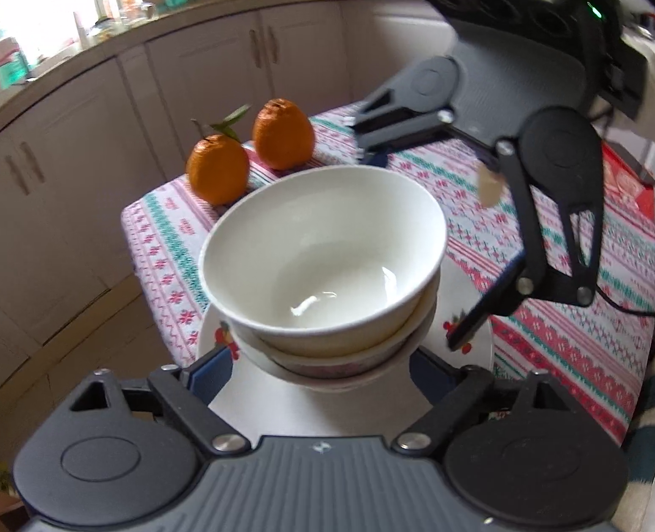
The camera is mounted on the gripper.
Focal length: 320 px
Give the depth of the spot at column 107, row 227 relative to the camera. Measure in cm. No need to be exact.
It's 81 centimetres away.
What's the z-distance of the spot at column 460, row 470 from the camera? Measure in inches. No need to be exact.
Looks like 2 inches.
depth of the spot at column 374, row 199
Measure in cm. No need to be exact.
Its depth is about 16 centimetres.
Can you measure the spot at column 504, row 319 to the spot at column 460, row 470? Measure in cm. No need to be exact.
~21 centimetres
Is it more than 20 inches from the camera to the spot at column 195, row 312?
no
